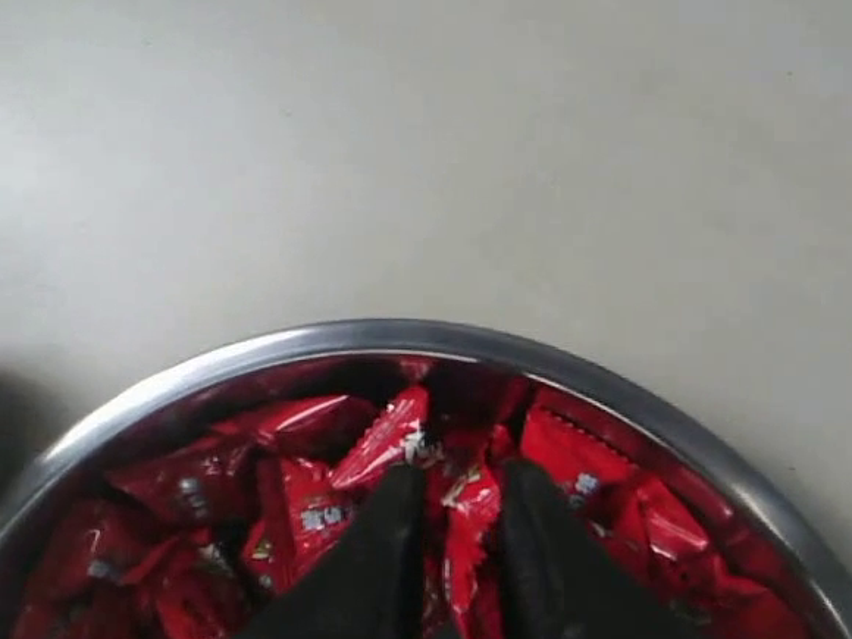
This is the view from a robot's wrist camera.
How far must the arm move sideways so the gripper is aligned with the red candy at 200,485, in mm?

63 mm left

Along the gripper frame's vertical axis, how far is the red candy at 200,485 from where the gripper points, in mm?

26 mm down

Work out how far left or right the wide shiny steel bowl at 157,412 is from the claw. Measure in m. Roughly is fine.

0.07 m left

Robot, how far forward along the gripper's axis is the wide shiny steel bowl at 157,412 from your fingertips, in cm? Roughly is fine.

5 cm

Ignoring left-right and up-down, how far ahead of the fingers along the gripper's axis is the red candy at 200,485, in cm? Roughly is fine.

5 cm

